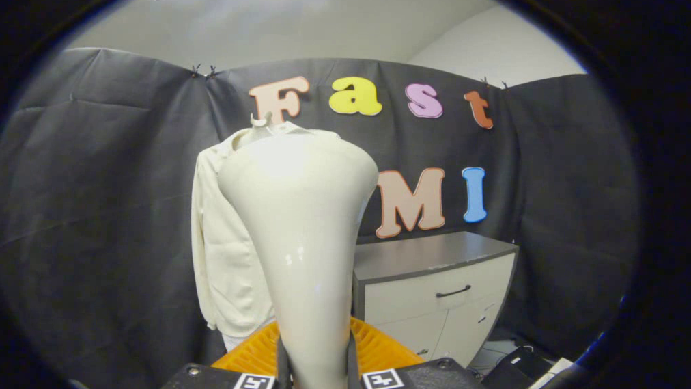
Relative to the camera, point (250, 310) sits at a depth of 44.6 cm.
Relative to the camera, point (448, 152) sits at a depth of 98.3 cm.
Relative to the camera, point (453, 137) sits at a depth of 99.1 cm.
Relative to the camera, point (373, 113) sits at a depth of 93.8 cm.
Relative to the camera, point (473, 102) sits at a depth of 102.7 cm.
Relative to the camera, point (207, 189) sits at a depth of 49.1 cm.
